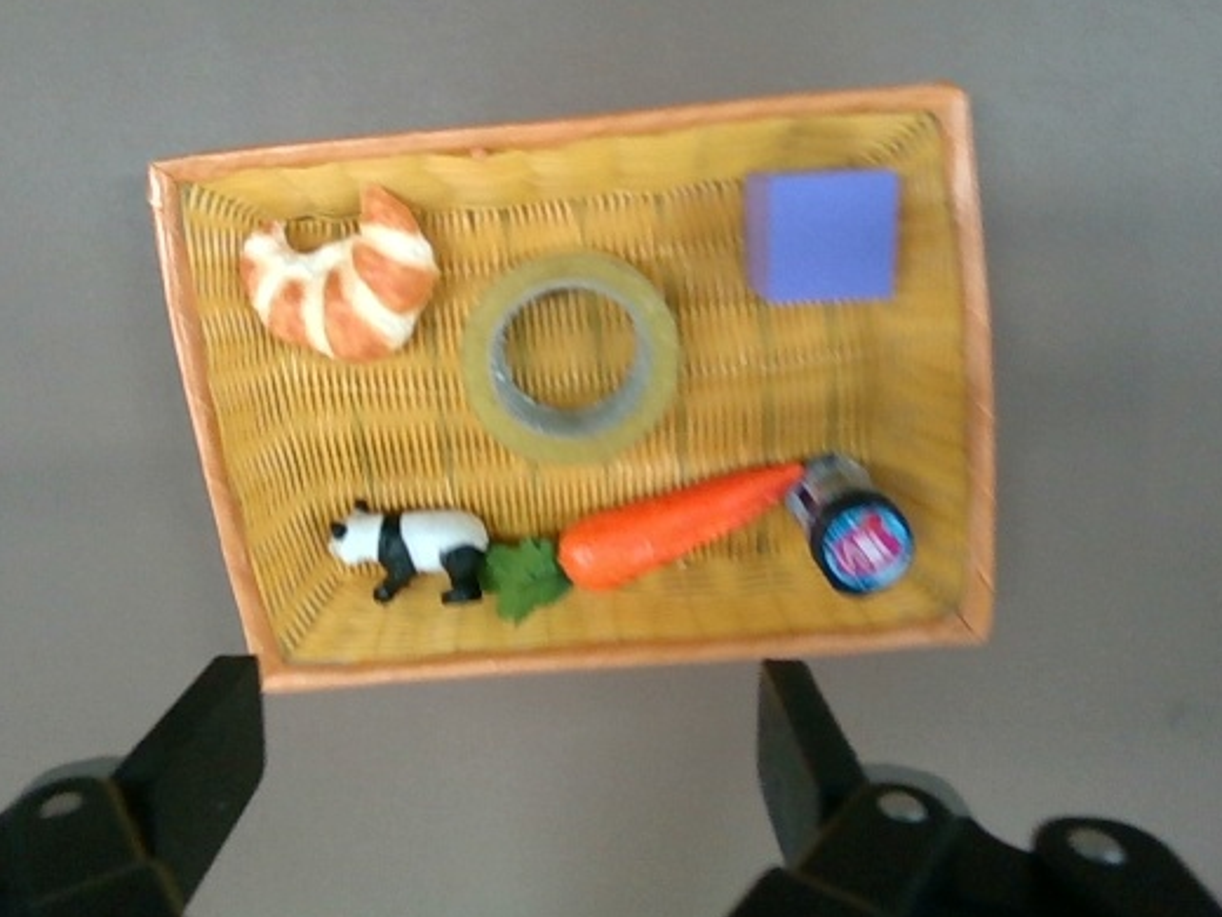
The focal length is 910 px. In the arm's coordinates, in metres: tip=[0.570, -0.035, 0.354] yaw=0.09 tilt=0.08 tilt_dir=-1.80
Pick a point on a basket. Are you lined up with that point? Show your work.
Basket: pixel (884, 382)
Spot straight below the gripper: (564, 380)
Error right in the image ≈ 0.176 m
Error up in the image ≈ -0.003 m
Image right, in the arm's axes = (cos(yaw), sin(yaw)) = (cos(0.09), sin(0.09)) = (0.996, 0.090)
Image up, in the arm's axes = (-sin(yaw), cos(yaw)) = (-0.090, 0.996)
Move = error right × image right + error up × image up = 0.176 × (0.996, 0.090) + (-0.003) × (-0.090, 0.996) = (0.176, 0.013) m
Target = tip + move = (0.570, -0.035) + (0.176, 0.013) = (0.746, -0.022) m
Distance to move = √(0.176² + 0.013²) = 0.176 m
Lined up (within 0.02 m)? 0.176 ≥ 0.02, so no
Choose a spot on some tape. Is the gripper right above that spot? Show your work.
Tape: pixel (546, 433)
Spot straight below the gripper: (564, 380)
Error right in the image ≈ -0.009 m
Error up in the image ≈ -0.020 m
Image right, in the arm's axes = (cos(yaw), sin(yaw)) = (cos(0.09), sin(0.09)) = (0.996, 0.090)
Image up, in the arm's axes = (-sin(yaw), cos(yaw)) = (-0.090, 0.996)
Move = error right × image right + error up × image up = -0.009 × (0.996, 0.090) + (-0.020) × (-0.090, 0.996) = (-0.007, -0.021) m
Target = tip + move = (0.570, -0.035) + (-0.007, -0.021) = (0.563, -0.056) m
Distance to move = √((-0.007)² + (-0.021)²) = 0.022 m
Lined up (within 0.02 m)? 0.022 ≥ 0.02, so no
